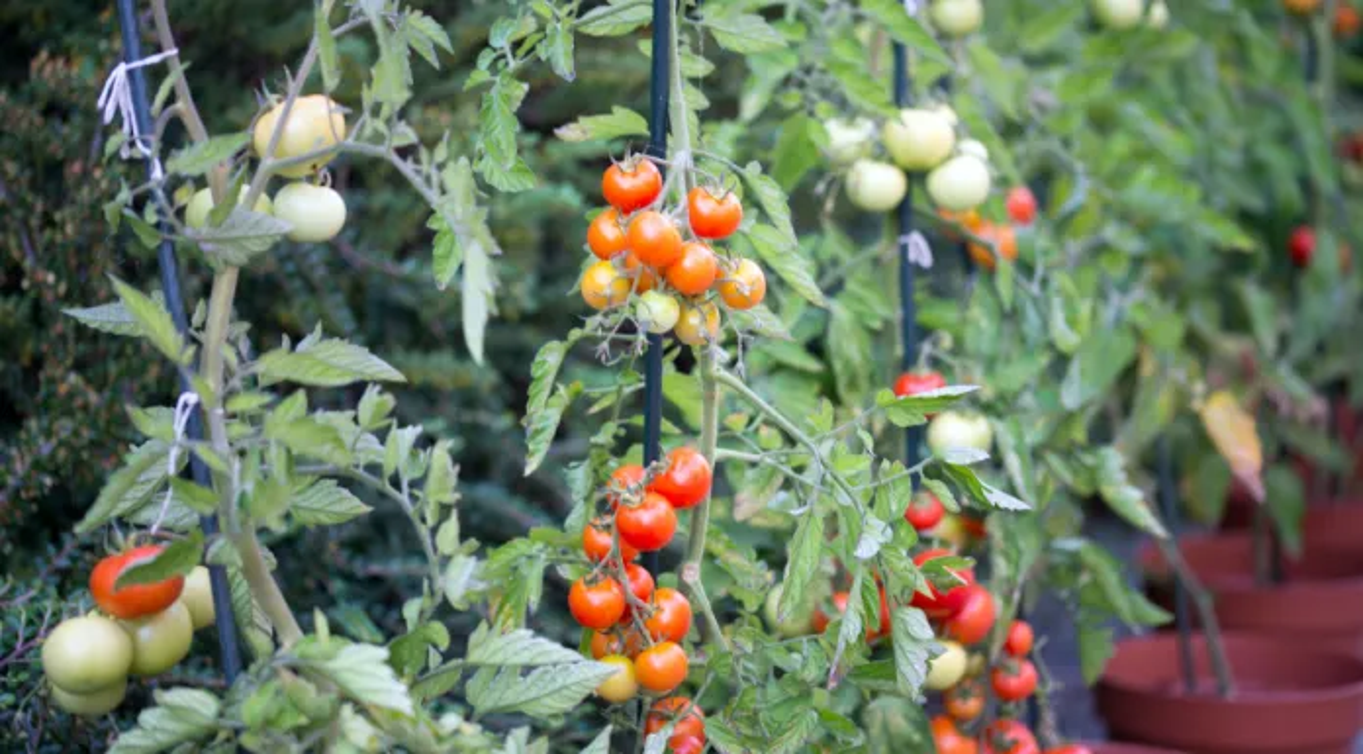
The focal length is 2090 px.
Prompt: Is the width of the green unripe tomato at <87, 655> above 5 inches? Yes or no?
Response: no

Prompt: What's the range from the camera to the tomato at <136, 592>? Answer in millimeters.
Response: 1207 millimeters

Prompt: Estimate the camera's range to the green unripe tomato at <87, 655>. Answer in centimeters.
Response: 120.2 centimeters

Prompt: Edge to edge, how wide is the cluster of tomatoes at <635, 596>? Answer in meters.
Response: 0.069 meters

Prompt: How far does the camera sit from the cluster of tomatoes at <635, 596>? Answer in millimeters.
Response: 1325 millimeters

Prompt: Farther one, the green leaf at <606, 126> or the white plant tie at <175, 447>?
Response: the green leaf

